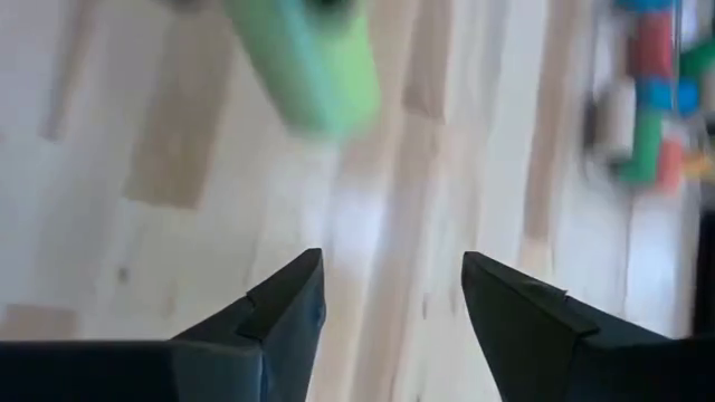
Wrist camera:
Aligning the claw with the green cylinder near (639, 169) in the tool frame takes 247 millimetres right and 33 millimetres down.
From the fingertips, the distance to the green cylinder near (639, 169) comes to 340 millimetres.
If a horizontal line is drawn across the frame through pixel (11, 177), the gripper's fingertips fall below it.
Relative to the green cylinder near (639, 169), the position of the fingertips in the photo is lower.
